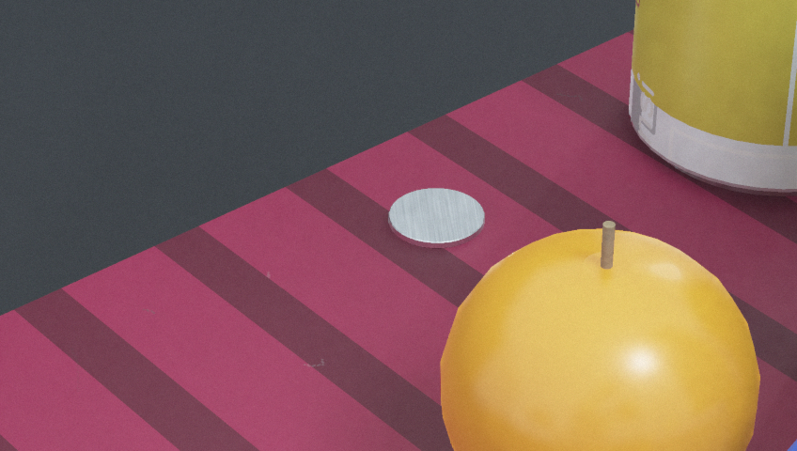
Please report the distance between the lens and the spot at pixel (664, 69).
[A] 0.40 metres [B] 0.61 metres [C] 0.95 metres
B
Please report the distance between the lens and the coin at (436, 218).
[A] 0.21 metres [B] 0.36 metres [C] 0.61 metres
C
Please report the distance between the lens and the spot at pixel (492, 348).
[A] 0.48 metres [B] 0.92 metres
A
